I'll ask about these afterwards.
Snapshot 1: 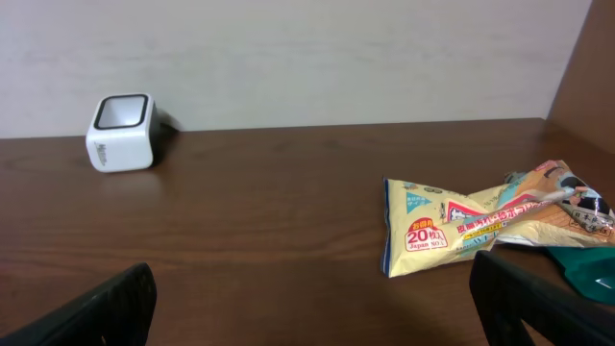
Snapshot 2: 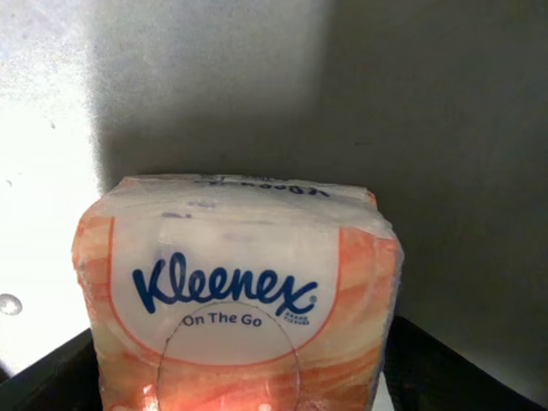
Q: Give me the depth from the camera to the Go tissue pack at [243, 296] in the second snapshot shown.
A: Depth: 6.4 cm.
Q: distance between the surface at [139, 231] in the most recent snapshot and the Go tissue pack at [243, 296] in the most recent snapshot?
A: ~2.1 cm
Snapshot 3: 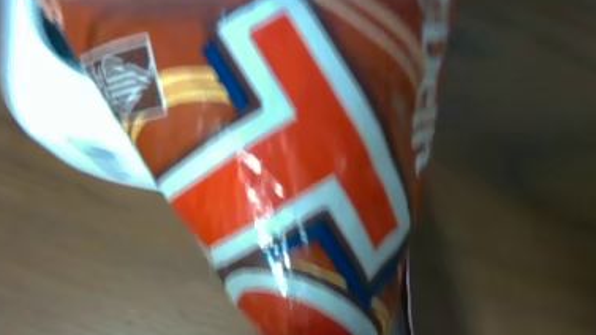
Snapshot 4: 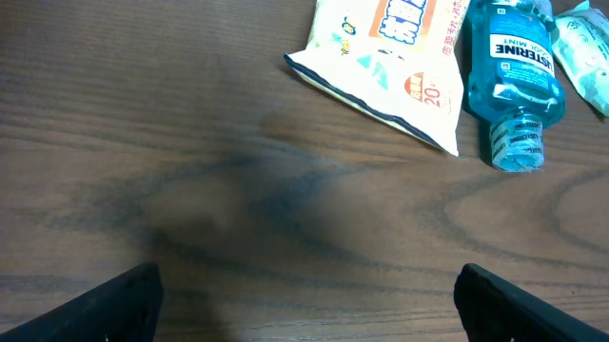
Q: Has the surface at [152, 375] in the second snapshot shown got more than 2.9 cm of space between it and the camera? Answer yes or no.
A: yes
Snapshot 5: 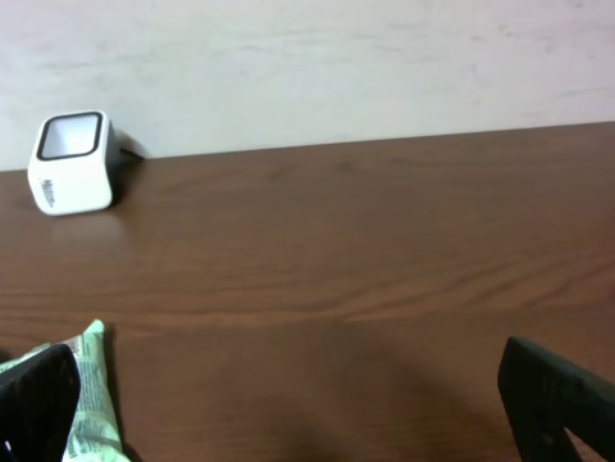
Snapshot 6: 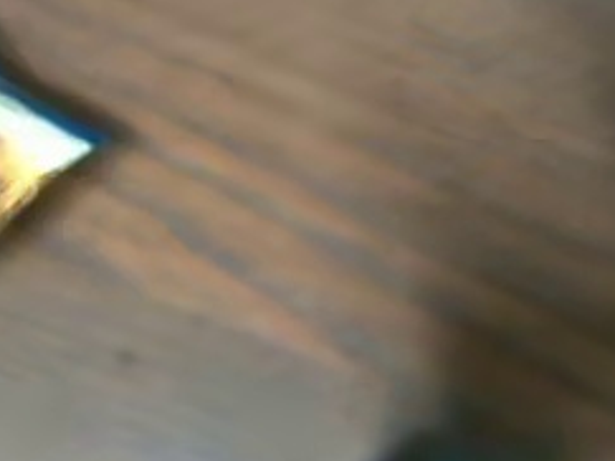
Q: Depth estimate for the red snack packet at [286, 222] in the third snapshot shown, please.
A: 6.1 cm, roughly.
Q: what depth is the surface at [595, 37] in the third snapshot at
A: About 19.4 cm from the camera.
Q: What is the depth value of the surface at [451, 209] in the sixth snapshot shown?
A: The depth is 21.6 cm.
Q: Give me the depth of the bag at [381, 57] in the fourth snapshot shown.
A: 21.0 cm from the camera.
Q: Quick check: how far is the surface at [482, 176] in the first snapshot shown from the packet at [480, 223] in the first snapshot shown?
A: 20.5 cm
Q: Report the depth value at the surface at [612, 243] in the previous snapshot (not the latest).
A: Roughly 37.7 cm from the viewpoint.
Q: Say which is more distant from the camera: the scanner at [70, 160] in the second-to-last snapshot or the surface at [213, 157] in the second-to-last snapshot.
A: Farther: the surface at [213, 157] in the second-to-last snapshot
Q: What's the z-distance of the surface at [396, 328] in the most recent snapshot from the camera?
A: Looks like 20.8 cm.
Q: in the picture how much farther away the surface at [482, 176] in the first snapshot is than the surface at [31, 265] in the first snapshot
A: The surface at [482, 176] in the first snapshot sits 13.8 cm further back.
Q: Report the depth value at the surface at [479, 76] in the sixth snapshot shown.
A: Approximately 22.6 cm.
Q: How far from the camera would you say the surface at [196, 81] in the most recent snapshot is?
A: Close to 23.0 cm.
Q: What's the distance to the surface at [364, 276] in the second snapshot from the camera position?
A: 6.5 cm from the camera.
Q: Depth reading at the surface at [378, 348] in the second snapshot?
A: Its depth is about 7.1 cm.
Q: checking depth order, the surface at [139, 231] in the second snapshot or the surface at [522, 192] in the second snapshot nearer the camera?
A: The surface at [139, 231] in the second snapshot is in front.
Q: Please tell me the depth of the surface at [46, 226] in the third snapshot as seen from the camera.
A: I'd say 18.6 cm.
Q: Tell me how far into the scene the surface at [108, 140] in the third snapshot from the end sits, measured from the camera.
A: About 17.8 cm.
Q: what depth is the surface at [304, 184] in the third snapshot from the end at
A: Around 19.6 cm.
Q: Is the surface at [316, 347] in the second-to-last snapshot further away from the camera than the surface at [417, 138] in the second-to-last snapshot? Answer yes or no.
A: no
